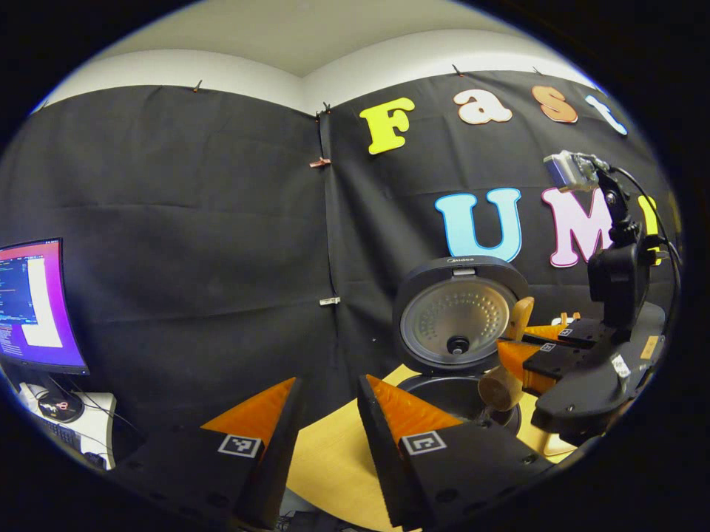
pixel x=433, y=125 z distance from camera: 811 mm
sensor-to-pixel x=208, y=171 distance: 650 mm
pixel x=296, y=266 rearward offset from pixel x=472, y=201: 159 mm
